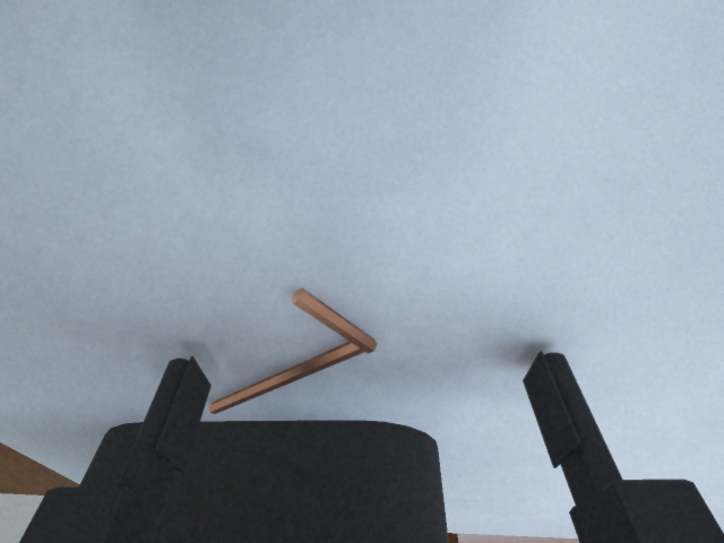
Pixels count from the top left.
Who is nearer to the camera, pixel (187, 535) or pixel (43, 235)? pixel (43, 235)
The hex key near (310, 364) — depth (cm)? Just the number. 12.2
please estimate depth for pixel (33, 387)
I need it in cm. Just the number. 14.8
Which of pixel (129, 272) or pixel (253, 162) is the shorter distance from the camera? pixel (253, 162)
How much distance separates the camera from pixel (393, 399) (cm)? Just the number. 14.8
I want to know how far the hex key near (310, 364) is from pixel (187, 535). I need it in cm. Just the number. 8.7
